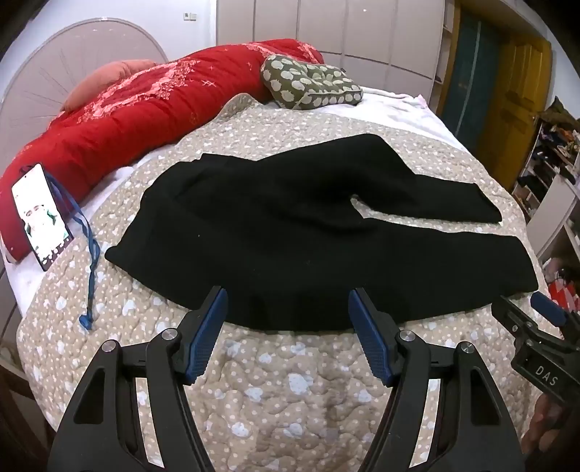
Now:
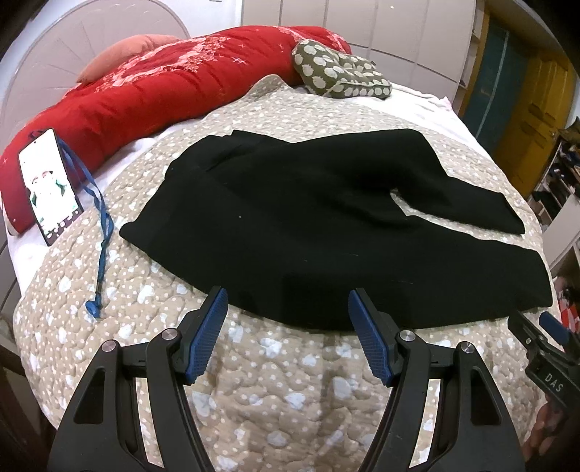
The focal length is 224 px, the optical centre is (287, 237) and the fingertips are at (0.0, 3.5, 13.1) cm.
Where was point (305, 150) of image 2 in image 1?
[267, 167]
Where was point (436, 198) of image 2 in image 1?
[403, 198]
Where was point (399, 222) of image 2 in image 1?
[357, 226]
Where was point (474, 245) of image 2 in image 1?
[444, 240]
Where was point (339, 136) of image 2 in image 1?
[302, 149]
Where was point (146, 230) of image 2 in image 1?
[128, 252]
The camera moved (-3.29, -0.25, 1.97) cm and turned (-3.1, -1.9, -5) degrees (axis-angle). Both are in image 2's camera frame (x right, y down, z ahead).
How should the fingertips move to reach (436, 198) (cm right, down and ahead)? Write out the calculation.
Same point in image 1: (403, 198)
Lens distortion: too large to triangulate
Estimated depth: about 24.4 cm
Right of the camera: about 19.7 cm
Down from the camera: about -5.1 cm
From the fingertips = (right, down, depth) - fingertips = (19.7, -5.1, 24.4) - (0.0, 3.5, 13.1) = (19.7, -8.6, 11.3) cm
Between the fingers? no
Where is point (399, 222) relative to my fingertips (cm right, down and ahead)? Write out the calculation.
Same point in image 1: (357, 226)
Lens distortion: too large to triangulate
Estimated depth: about 19.9 cm
Right of the camera: about 11.0 cm
Down from the camera: about -1.4 cm
From the fingertips = (right, down, depth) - fingertips = (11.0, -1.4, 19.9) - (0.0, 3.5, 13.1) = (11.0, -4.9, 6.8) cm
Between the fingers? no
